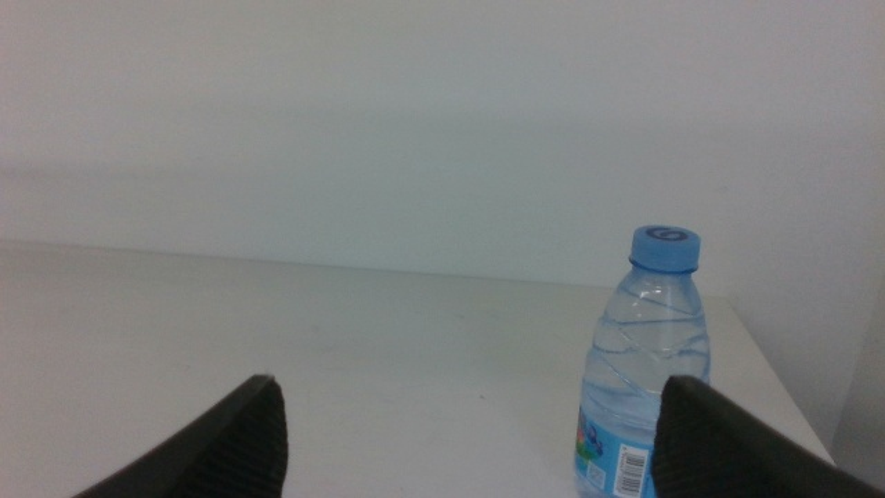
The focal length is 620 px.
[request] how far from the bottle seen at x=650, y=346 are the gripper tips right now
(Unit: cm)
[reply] 21.6
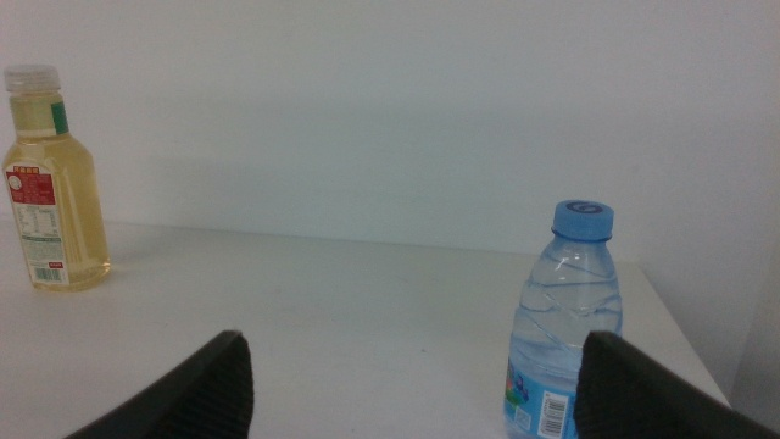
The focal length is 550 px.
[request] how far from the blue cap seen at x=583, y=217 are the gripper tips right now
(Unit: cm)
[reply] 21.3
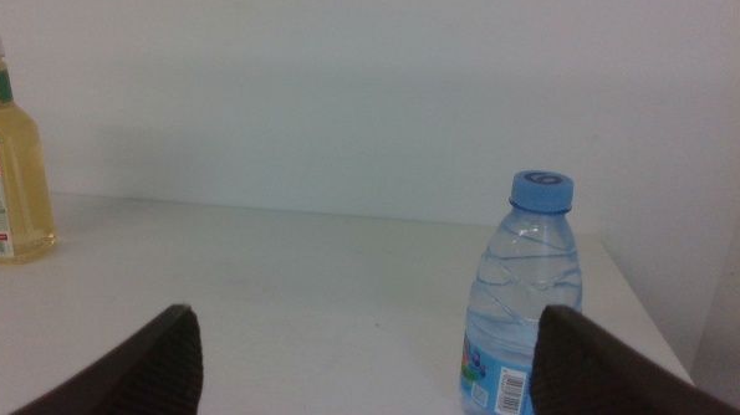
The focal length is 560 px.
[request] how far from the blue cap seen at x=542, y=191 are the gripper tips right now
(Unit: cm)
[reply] 21.2
